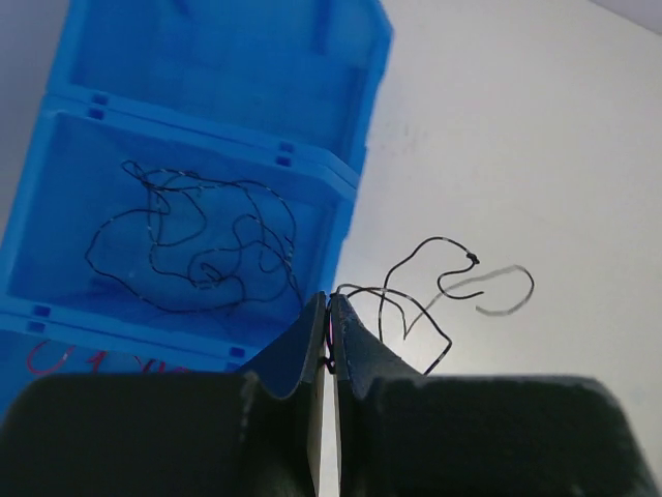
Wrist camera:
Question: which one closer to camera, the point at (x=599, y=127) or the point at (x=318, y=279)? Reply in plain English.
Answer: The point at (x=318, y=279), by the look of it.

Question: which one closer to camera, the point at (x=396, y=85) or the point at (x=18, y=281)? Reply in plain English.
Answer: The point at (x=18, y=281), by the look of it.

